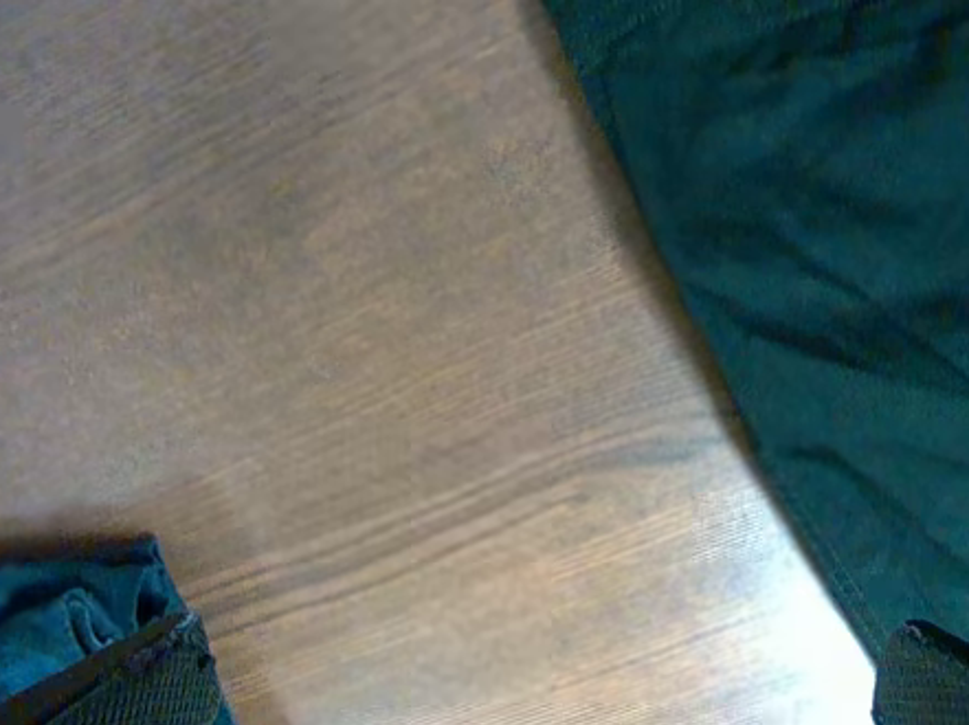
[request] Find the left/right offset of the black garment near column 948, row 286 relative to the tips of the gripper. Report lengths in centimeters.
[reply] Right: 14.1 cm
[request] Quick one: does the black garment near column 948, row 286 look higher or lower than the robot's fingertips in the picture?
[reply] Higher
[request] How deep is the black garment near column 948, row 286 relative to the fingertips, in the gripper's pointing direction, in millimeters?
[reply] 172 mm
